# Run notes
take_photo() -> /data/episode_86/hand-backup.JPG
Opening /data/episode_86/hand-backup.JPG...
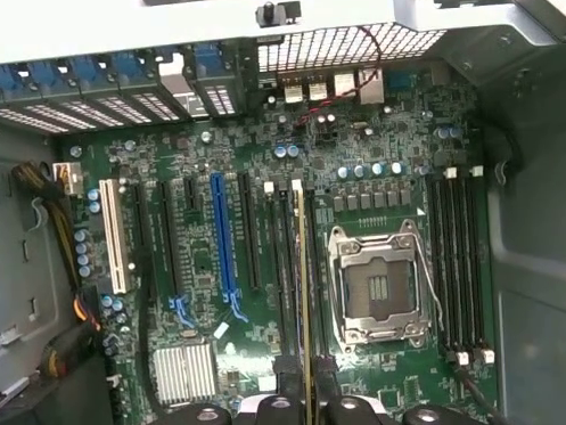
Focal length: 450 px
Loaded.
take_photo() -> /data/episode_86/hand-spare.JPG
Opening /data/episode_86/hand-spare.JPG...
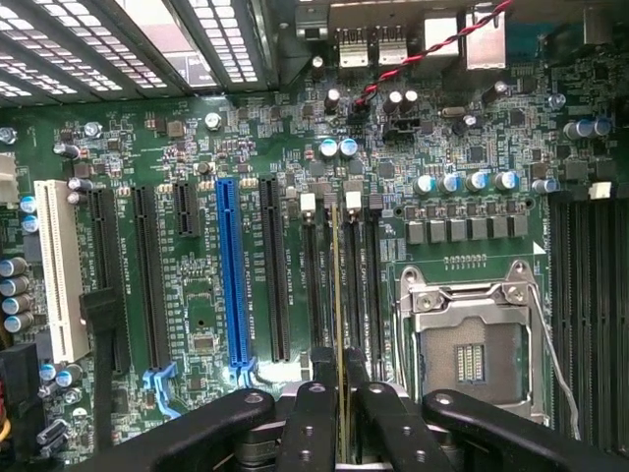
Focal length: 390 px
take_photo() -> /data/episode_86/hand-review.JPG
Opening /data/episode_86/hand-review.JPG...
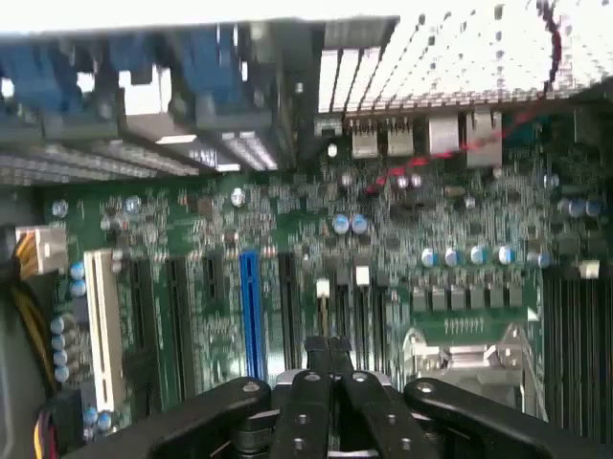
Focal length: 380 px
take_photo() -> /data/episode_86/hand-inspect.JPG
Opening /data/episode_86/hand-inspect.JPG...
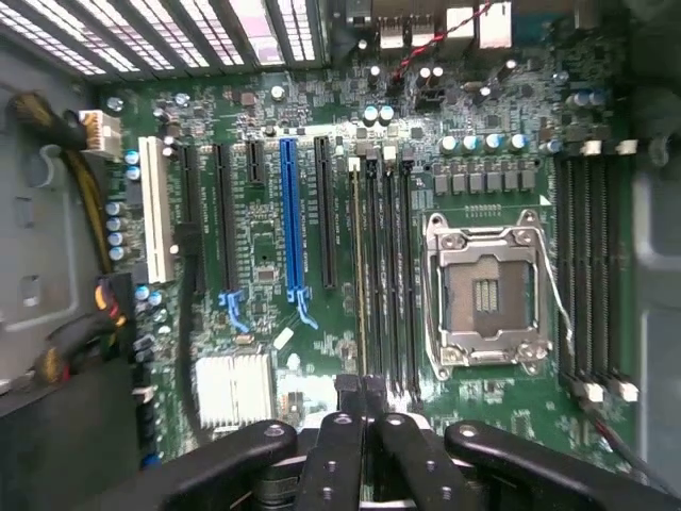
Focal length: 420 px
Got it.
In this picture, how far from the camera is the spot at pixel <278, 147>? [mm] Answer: 256 millimeters, roughly.
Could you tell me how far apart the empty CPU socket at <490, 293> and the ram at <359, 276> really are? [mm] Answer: It comes to 81 millimeters.
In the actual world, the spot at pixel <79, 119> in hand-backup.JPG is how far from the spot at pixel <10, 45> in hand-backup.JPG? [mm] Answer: Close to 105 millimeters.
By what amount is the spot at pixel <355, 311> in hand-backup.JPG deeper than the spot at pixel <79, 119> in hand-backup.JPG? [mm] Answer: I'd say 56 millimeters.
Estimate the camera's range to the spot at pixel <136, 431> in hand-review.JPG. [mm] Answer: It's about 78 millimeters away.
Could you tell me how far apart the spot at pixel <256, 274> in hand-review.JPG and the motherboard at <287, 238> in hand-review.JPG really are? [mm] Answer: roughly 26 millimeters
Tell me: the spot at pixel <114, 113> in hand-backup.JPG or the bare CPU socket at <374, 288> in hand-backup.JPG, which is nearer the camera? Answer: It looks like the spot at pixel <114, 113> in hand-backup.JPG is nearer.
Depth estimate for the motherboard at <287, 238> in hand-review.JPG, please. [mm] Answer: It's about 208 millimeters away.
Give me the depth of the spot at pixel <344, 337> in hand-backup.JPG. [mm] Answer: The camera is 351 millimeters from the spot at pixel <344, 337> in hand-backup.JPG.
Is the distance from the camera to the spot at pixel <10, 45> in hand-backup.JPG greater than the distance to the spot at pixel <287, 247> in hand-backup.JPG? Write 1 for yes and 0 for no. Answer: 0
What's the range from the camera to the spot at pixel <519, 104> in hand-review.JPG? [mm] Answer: Roughly 168 millimeters.
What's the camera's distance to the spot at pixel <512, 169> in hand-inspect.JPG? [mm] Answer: Its depth is about 254 millimeters.
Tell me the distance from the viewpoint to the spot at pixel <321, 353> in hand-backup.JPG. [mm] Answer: Estimated at 351 millimeters.
